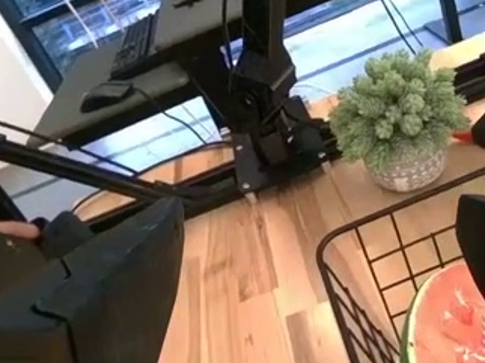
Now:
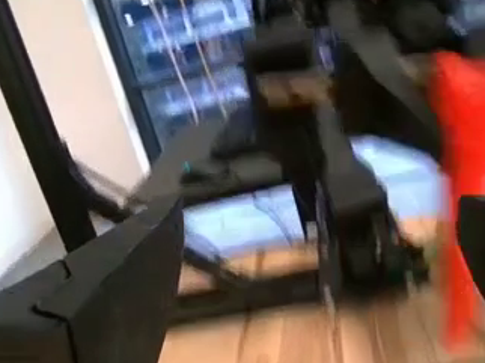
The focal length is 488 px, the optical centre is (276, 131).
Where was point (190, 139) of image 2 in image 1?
[90, 63]
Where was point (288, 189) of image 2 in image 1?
[196, 93]
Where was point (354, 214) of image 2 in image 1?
[259, 104]
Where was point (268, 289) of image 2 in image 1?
[189, 195]
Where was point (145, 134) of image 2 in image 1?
[47, 73]
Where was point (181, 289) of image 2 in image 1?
[102, 214]
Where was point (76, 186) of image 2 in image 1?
out of view
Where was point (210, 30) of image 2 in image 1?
out of view
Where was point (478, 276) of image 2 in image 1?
on the gripper
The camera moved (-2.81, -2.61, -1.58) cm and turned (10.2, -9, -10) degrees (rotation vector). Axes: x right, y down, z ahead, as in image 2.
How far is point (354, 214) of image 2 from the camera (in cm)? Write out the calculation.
Same point in image 1: (259, 104)
Lens distortion: small
Without the rotation = (259, 104) rotated by (-10.2, 9, 10) degrees = (333, 195)
Shift in x = 333 - 354 = -21 px
Pixels from centre = 333 - 276 = 57 px
Depth = (focal length * move right - pixels from centre * move ahead) / shift = (488 * (-2.81) - 57 * (-1.58)) / (-21) = (-1371.28 - (-90.06)) / (-21) = -1281.22 / (-21) = 61.0 cm
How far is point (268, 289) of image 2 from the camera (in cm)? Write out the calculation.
Same point in image 1: (189, 195)
Lens distortion: small
Without the rotation = (189, 195) rotated by (-10.2, 9, 10) degrees = (247, 274)
Shift in x = 247 - 268 = -21 px
Pixels from centre = 247 - 276 = -29 px
Depth = (focal length * move right - pixels from centre * move ahead) / shift = (488 * (-2.81) - (-29) * (-1.58)) / (-21) = (-1371.28 - 45.82) / (-21) = -1417.1 / (-21) = 67.5 cm
